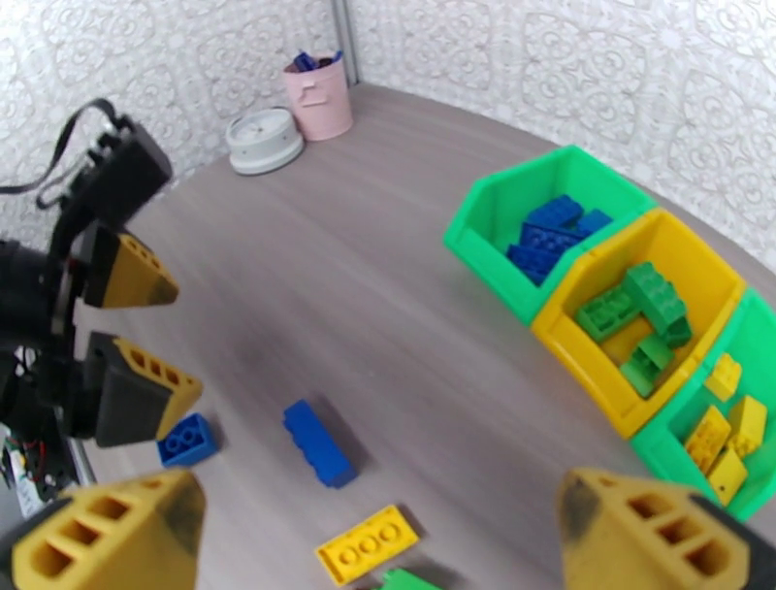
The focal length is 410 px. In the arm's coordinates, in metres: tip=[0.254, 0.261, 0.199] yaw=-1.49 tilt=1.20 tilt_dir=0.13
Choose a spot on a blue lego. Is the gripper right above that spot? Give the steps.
Blue lego: at (335, 472)
Spot straight below the gripper: (423, 554)
Offset right in the picture ≈ -0.056 m
Offset up in the picture ≈ 0.056 m
Picture right, in the arm's axes = (cos(yaw), sin(yaw)) = (cos(-1.49), sin(-1.49)) = (0.081, -0.997)
Picture up, in the arm's axes = (-sin(yaw), cos(yaw)) = (0.997, 0.081)
Move = offset right * picture right + offset up * picture up = -0.056 * (0.081, -0.997) + 0.056 * (0.997, 0.081) = (0.051, 0.060) m
Target = tip + move = (0.254, 0.261) + (0.051, 0.060) = (0.305, 0.321) m
Distance to move = sqrt(0.051^2 + 0.060^2) = 0.079 m
Lined up (within 0.02 m)? 0.079 >= 0.02, so no
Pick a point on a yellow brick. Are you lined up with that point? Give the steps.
Yellow brick: at (383, 536)
Spot straight below the gripper: (423, 554)
Offset right in the picture ≈ -0.027 m
Offset up in the picture ≈ 0.014 m
Picture right, in the arm's axes = (cos(yaw), sin(yaw)) = (cos(-1.49), sin(-1.49)) = (0.081, -0.997)
Picture up, in the arm's axes = (-sin(yaw), cos(yaw)) = (0.997, 0.081)
Move = offset right * picture right + offset up * picture up = -0.027 * (0.081, -0.997) + 0.014 * (0.997, 0.081) = (0.012, 0.028) m
Target = tip + move = (0.254, 0.261) + (0.012, 0.028) = (0.266, 0.289) m
Distance to move = sqrt(0.012^2 + 0.028^2) = 0.030 m
Lined up (within 0.02 m)? 0.030 >= 0.02, so no
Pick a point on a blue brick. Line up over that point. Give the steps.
Blue brick: at (562, 212)
Spot straight below the gripper: (423, 554)
Offset right in the picture ≈ 0.167 m
Offset up in the picture ≈ 0.303 m
Picture right, in the arm's axes = (cos(yaw), sin(yaw)) = (cos(-1.49), sin(-1.49)) = (0.081, -0.997)
Picture up, in the arm's axes = (-sin(yaw), cos(yaw)) = (0.997, 0.081)
Move = offset right * picture right + offset up * picture up = 0.167 * (0.081, -0.997) + 0.303 * (0.997, 0.081) = (0.316, -0.142) m
Target = tip + move = (0.254, 0.261) + (0.316, -0.142) = (0.570, 0.119) m
Distance to move = sqrt(0.316^2 + (-0.142)^2) = 0.346 m
Lined up already (within 0.02 m)? 0.346 >= 0.02, so no
